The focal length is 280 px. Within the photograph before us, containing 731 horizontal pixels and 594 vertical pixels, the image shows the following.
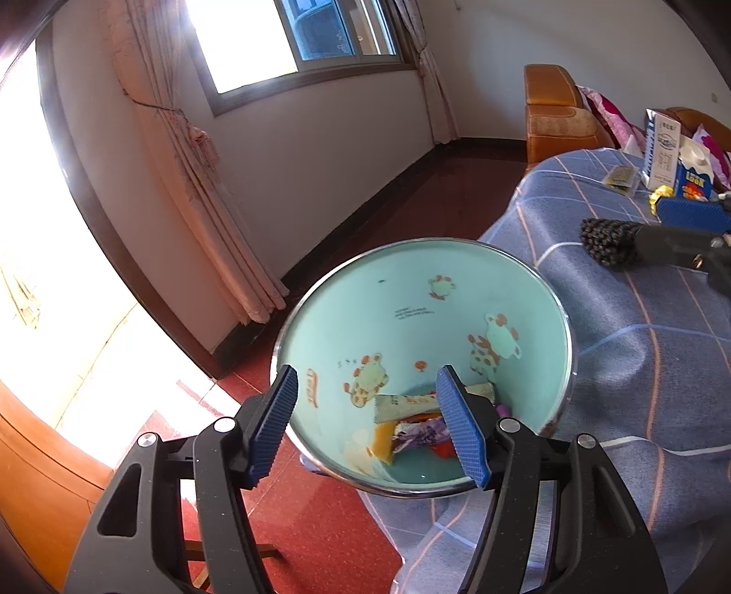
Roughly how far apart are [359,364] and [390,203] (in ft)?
5.38

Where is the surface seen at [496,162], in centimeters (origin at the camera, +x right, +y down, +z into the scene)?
(108.0, -114.4, 196.1)

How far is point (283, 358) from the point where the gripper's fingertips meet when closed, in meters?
0.10

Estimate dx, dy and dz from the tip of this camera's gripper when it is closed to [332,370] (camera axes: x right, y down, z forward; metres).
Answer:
(-0.034, 0.037, 0.151)

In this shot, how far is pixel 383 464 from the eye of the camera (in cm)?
31.1

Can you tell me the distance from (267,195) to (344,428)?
104.1 centimetres

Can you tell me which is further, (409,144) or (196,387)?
(409,144)

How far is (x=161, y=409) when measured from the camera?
0.98 m

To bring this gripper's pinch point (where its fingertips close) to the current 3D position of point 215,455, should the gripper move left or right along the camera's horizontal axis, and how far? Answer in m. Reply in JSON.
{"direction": "left", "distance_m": 0.039}

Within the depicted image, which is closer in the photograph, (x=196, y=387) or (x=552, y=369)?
(x=552, y=369)

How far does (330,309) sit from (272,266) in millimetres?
986

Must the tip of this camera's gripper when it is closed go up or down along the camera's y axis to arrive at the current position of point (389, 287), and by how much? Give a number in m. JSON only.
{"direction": "up", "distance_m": 0.049}

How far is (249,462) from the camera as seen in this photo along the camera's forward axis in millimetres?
62

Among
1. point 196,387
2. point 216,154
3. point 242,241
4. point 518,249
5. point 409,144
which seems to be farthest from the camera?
point 409,144

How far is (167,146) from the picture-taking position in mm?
573

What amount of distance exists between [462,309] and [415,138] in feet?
6.85

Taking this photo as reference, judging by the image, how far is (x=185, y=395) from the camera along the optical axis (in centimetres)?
100.9

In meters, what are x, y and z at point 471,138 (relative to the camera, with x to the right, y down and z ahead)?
(0.989, -1.525, 2.208)

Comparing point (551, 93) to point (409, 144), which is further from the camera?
point (409, 144)

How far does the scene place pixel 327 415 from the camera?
0.24 m

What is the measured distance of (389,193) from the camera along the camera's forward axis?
1.77 metres

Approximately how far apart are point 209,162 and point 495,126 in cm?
242.7

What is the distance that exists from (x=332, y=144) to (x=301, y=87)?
1.147ft

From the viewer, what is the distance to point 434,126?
6.869ft

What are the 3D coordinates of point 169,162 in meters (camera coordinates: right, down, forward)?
(-0.573, -0.401, 0.602)

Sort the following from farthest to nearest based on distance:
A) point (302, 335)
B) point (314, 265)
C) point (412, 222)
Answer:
point (412, 222)
point (314, 265)
point (302, 335)

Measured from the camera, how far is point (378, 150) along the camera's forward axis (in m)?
1.60
